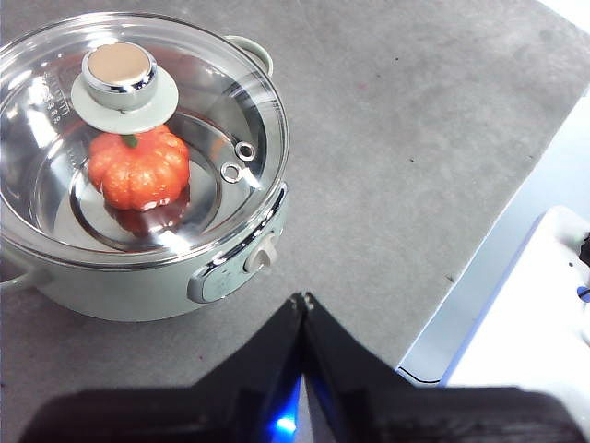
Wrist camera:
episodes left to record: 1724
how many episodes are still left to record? 1724 episodes
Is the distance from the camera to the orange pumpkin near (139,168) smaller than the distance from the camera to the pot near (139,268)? No.
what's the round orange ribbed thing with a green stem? a small pumpkin
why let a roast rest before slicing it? Resting helps the meat hold on to its juices when it's cut.
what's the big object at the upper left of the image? a pot with a glass lid
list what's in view A pot with a clear lid, a small pumpkin inside it, a grey surface, a dark gripper and part of a white object on the right.
